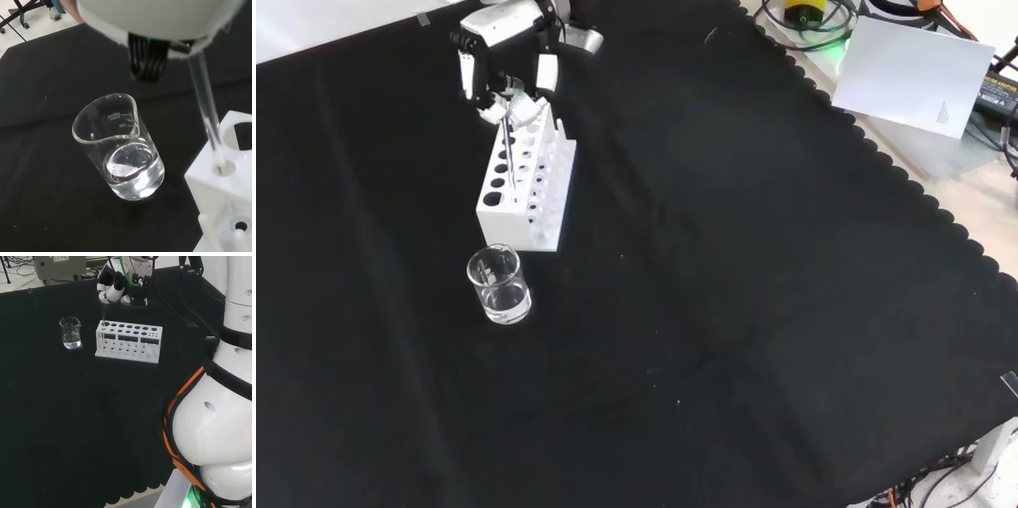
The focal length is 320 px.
Question: Guess how far the rack @ (246, 179) is from the lens.
Answer: around 216mm

Question: What is the direct line distance between the spot at (163, 209) and the rack @ (246, 179)?
Answer: around 125mm

Question: i need the depth for the spot at (215, 158)
Answer: around 235mm

Question: Identify whichever of the spot at (242, 22) and the spot at (40, 200) lies farther from the camera.
Answer: the spot at (242, 22)

Question: Tell me how far into the scene the spot at (207, 226) sits, measured from the camera.
Answer: around 233mm

Question: Camera distance of the spot at (163, 209)?
Answer: around 323mm

Question: Which has the larger distance to the camera, the spot at (88, 99) or the spot at (126, 202)?
Answer: the spot at (88, 99)

